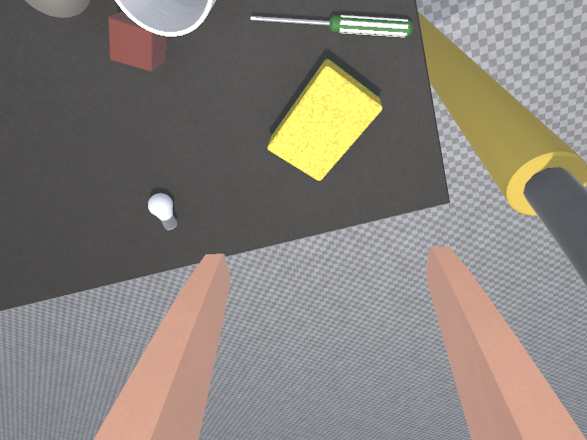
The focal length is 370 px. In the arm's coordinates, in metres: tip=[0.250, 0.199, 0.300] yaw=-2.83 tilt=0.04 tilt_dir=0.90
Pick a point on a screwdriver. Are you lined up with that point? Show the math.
Screwdriver: pixel (356, 25)
Going straight down, the gripper lands at: (330, 55)
Offset right in the picture ≈ 0.025 m
Offset up in the picture ≈ 0.030 m
Picture right, in the arm's axes = (cos(yaw), sin(yaw)) = (cos(-2.83), sin(-2.83)) = (-0.952, -0.307)
Picture up, in the arm's axes = (-sin(yaw), cos(yaw)) = (0.307, -0.952)
Move = offset right · picture right + offset up · picture up = 0.025 · (-0.952, -0.307) + 0.030 · (0.307, -0.952) = (-0.015, -0.036) m
Target = tip + move = (0.250, 0.199) + (-0.015, -0.036) = (0.235, 0.163) m
Length of the move = √((-0.015)² + (-0.036)²) = 0.039 m
Lined up (within 0.02 m)? 0.039 ≥ 0.02, so no
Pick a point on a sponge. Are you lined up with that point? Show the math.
Sponge: pixel (325, 120)
Going straight down, the gripper lands at: (330, 55)
Offset right in the picture ≈ -0.006 m
Offset up in the picture ≈ -0.055 m
Picture right, in the arm's axes = (cos(yaw), sin(yaw)) = (cos(-2.83), sin(-2.83)) = (-0.952, -0.307)
Picture up, in the arm's axes = (-sin(yaw), cos(yaw)) = (0.307, -0.952)
Move = offset right · picture right + offset up · picture up = -0.006 · (-0.952, -0.307) + (-0.055) · (0.307, -0.952) = (-0.011, 0.054) m
Target = tip + move = (0.250, 0.199) + (-0.011, 0.054) = (0.239, 0.253) m
Length of the move = √((-0.011)² + 0.054²) = 0.055 m
Lined up (within 0.02 m)? 0.055 ≥ 0.02, so no
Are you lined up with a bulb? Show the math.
Bulb: pixel (163, 210)
Going straight down, the gripper lands at: (330, 55)
Offset right in the picture ≈ -0.212 m
Offset up in the picture ≈ -0.172 m
Picture right, in the arm's axes = (cos(yaw), sin(yaw)) = (cos(-2.83), sin(-2.83)) = (-0.952, -0.307)
Picture up, in the arm's axes = (-sin(yaw), cos(yaw)) = (0.307, -0.952)
Move = offset right · picture right + offset up · picture up = -0.212 · (-0.952, -0.307) + (-0.172) · (0.307, -0.952) = (0.149, 0.229) m
Target = tip + move = (0.250, 0.199) + (0.149, 0.229) = (0.399, 0.428) m
Length of the move = √(0.149² + 0.229²) = 0.273 m
Lined up (within 0.02 m)? 0.273 ≥ 0.02, so no
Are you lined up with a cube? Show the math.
Cube: pixel (135, 44)
Going straight down, the gripper lands at: (330, 55)
Offset right in the picture ≈ -0.176 m
Offset up in the picture ≈ 0.025 m
Picture right, in the arm's axes = (cos(yaw), sin(yaw)) = (cos(-2.83), sin(-2.83)) = (-0.952, -0.307)
Picture up, in the arm's axes = (-sin(yaw), cos(yaw)) = (0.307, -0.952)
Move = offset right · picture right + offset up · picture up = -0.176 · (-0.952, -0.307) + 0.025 · (0.307, -0.952) = (0.175, 0.030) m
Target = tip + move = (0.250, 0.199) + (0.175, 0.030) = (0.425, 0.229) m
Length of the move = √(0.175² + 0.030²) = 0.178 m
Lined up (within 0.02 m)? 0.178 ≥ 0.02, so no
